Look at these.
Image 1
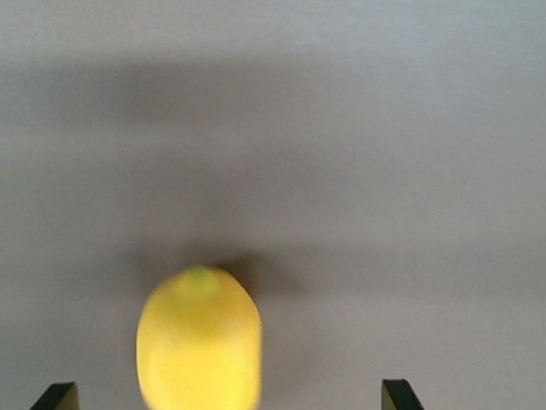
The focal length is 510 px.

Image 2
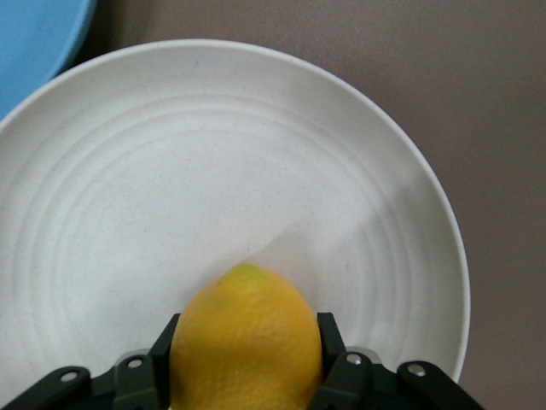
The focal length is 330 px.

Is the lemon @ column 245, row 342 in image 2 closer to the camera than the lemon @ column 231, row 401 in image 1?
yes

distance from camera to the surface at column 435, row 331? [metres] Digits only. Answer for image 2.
0.146

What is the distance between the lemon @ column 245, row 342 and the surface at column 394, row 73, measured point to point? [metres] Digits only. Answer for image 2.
0.138

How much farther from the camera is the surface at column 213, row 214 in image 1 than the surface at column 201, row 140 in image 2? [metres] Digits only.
0.111

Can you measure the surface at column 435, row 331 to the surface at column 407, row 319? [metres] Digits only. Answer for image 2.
0.012

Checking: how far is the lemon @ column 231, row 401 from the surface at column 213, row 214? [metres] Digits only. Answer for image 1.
0.090

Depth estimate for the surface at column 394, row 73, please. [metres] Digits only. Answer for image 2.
0.159

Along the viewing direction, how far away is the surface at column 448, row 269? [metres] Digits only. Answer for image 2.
0.139

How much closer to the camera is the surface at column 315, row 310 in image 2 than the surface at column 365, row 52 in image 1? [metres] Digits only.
0.073

